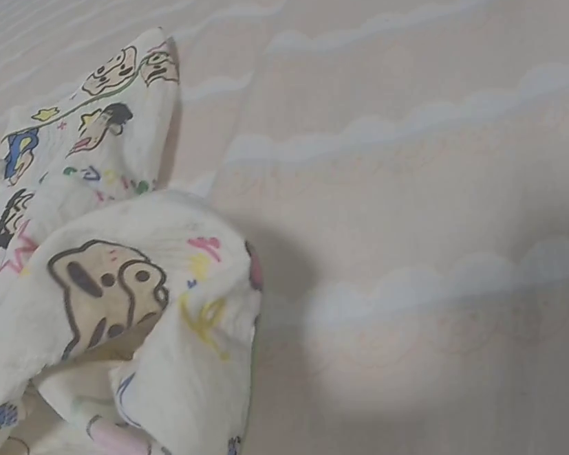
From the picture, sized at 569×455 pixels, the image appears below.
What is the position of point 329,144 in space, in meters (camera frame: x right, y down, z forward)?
(0.021, -0.039, 0.171)

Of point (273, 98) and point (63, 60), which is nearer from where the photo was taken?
point (273, 98)

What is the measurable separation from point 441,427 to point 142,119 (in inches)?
8.27

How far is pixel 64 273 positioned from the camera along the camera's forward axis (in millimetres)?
87

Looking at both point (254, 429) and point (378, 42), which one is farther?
point (378, 42)

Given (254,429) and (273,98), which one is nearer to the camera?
(254,429)

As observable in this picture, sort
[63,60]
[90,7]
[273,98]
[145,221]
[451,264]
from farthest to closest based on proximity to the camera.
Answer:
1. [90,7]
2. [63,60]
3. [273,98]
4. [451,264]
5. [145,221]

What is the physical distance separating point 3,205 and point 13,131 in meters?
0.083

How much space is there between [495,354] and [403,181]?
7.6 centimetres

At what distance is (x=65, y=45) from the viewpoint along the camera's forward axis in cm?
32.0

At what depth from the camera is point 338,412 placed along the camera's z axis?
0.376 ft

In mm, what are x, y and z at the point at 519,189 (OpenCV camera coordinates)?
(95, -18, 136)

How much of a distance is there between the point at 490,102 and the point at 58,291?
18.9cm

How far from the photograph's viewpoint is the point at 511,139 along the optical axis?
0.479 ft

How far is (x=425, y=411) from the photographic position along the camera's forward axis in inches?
4.32

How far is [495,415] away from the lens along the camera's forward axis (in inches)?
4.09

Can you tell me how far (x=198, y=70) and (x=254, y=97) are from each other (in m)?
0.059

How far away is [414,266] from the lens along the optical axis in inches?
5.32

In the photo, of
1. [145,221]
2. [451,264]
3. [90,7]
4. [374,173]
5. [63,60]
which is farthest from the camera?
[90,7]

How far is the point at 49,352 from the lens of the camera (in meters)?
0.080

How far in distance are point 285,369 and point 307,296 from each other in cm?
2.9

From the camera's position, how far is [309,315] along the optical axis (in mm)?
134

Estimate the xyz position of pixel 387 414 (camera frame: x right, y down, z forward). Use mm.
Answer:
(38, 62, 112)
